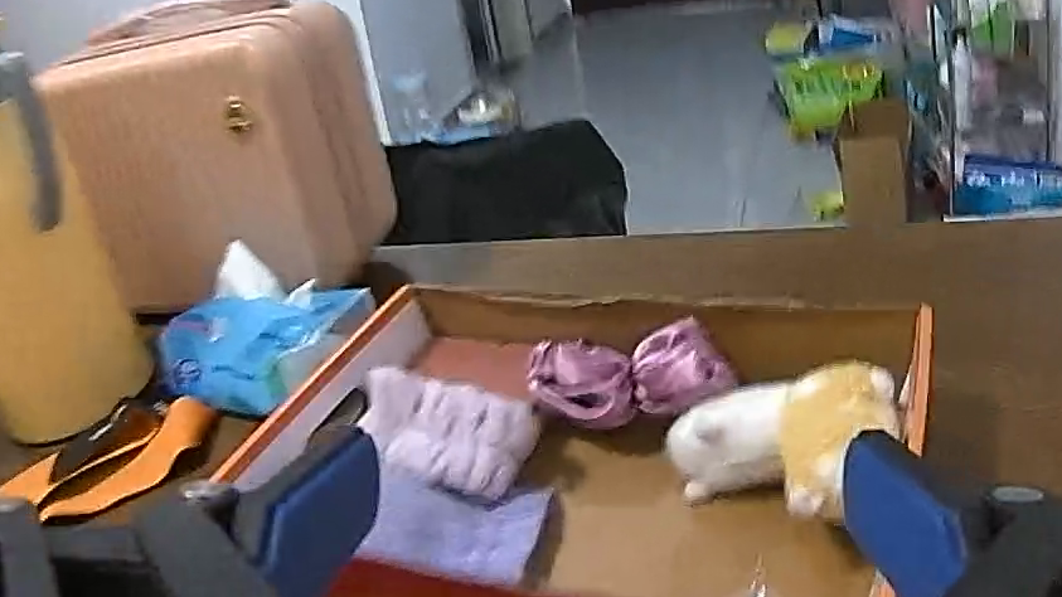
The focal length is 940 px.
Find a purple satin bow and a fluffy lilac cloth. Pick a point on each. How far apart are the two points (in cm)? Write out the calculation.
Purple satin bow: pixel (581, 380), depth ≈ 51.4 cm
Fluffy lilac cloth: pixel (461, 437), depth ≈ 48.4 cm
Gap across the image ≈ 6.8 cm
Depth gap = 51.4 - 48.4 = 3.0 cm
Straight-line distance = √(gap across the image² + depth gap²) = √(6.8² + 3.0²) = 7.4 cm
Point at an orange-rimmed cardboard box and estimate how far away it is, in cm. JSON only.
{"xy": [644, 579], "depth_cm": 43.2}
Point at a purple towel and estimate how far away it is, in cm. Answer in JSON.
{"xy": [426, 528], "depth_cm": 44.8}
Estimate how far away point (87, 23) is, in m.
3.077
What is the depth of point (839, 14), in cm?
316.3
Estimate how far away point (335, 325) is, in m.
0.615
